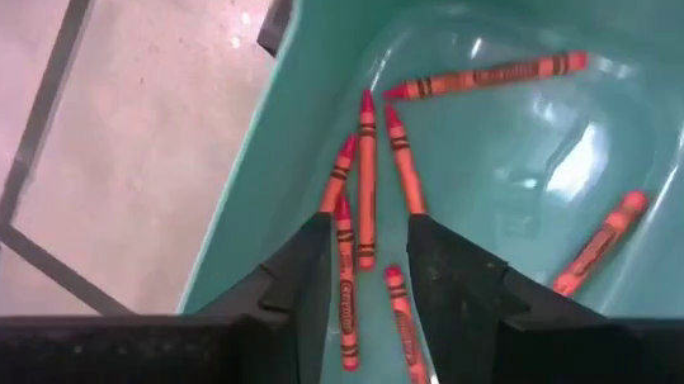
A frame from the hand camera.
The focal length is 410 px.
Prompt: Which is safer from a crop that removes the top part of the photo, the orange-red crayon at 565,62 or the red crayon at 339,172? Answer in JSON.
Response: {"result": "the red crayon"}

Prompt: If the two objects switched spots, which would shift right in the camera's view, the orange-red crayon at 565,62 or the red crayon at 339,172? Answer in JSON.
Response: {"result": "the red crayon"}

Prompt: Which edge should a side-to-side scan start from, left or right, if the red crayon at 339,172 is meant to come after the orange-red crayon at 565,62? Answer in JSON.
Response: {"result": "right"}

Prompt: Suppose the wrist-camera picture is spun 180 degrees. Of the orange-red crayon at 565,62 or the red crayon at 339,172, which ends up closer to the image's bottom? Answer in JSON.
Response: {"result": "the orange-red crayon"}

